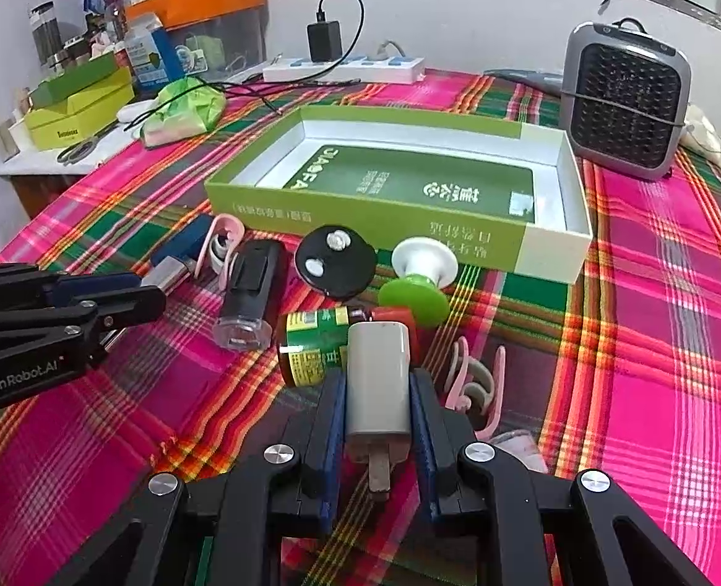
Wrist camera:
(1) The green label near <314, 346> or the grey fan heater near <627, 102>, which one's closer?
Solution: green label
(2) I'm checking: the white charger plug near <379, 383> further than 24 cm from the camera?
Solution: no
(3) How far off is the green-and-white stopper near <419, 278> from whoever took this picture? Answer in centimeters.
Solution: 16.5
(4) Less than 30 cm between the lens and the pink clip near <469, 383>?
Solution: yes
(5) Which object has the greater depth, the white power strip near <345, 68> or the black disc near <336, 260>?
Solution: white power strip
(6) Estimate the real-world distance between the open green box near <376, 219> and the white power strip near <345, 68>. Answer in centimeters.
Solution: 40.0
